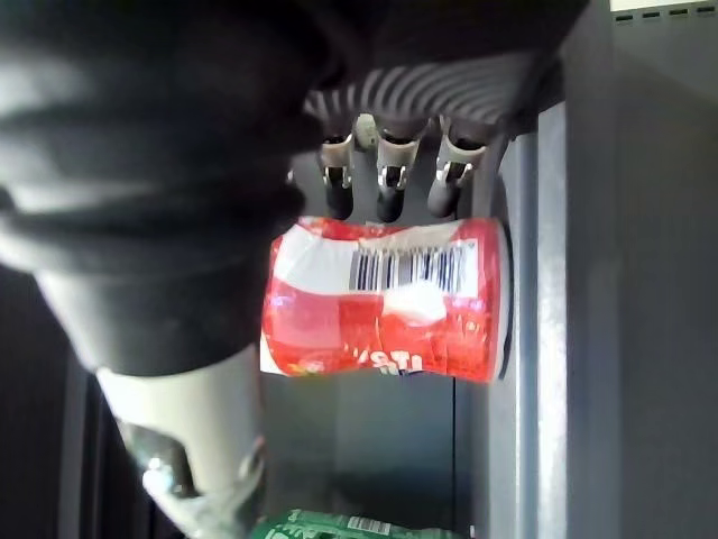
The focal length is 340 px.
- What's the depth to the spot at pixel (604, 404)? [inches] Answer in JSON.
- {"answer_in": 3.5}
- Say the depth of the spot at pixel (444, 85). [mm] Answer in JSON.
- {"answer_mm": 72}
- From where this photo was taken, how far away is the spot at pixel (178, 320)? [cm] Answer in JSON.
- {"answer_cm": 6.0}
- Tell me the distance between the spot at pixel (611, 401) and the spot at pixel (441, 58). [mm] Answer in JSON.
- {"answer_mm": 94}
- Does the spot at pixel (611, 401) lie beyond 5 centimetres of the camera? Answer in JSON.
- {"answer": true}
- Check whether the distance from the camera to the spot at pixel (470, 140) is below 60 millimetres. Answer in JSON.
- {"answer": false}
